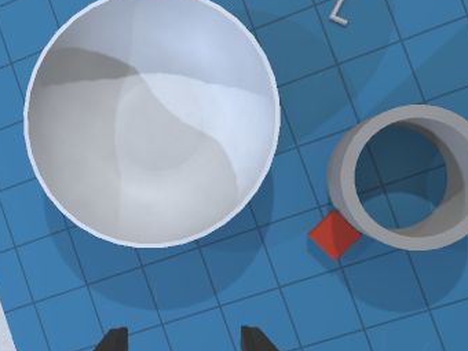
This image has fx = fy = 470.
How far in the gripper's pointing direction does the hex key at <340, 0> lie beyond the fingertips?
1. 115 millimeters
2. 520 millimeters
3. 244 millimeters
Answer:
3. 244 millimeters
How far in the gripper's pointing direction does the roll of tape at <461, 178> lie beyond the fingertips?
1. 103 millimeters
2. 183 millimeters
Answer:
2. 183 millimeters
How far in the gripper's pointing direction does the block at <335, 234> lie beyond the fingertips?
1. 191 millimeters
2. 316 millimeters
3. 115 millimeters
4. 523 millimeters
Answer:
1. 191 millimeters
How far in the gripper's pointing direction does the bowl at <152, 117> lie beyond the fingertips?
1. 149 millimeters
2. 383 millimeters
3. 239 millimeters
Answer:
3. 239 millimeters
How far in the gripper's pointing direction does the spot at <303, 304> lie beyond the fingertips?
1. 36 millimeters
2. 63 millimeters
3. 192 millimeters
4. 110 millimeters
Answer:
3. 192 millimeters
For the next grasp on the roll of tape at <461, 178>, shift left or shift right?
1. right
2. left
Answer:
1. right
